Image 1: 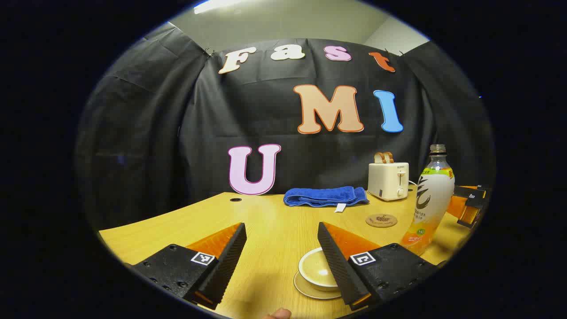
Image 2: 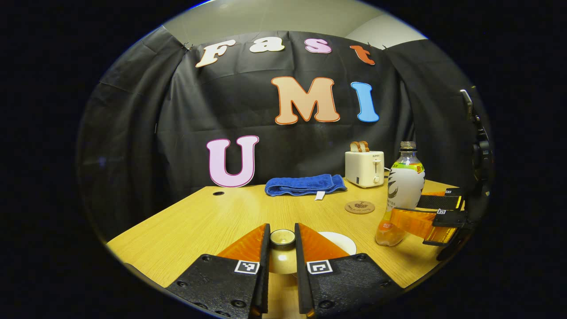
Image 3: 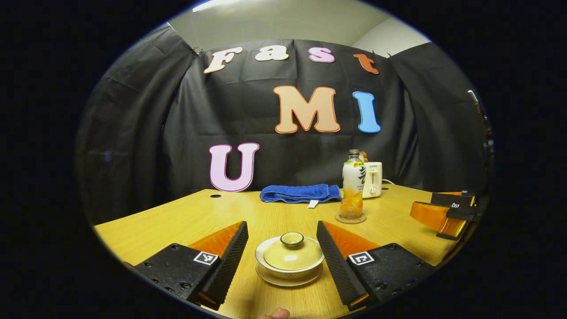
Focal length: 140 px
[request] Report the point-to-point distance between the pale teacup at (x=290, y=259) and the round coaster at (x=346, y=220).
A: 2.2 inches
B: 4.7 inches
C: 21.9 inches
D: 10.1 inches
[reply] D
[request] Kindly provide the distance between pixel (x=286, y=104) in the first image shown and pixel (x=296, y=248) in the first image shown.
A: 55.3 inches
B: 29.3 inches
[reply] B
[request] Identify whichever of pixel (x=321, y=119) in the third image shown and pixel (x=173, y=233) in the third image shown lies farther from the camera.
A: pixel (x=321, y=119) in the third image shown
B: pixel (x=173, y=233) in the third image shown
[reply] A
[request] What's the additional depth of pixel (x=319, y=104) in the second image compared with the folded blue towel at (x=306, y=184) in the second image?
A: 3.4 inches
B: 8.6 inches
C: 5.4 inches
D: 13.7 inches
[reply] C
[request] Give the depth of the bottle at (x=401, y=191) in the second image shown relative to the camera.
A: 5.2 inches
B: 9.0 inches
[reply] A
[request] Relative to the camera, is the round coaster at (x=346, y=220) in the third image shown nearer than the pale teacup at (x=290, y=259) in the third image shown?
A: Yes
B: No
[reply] B
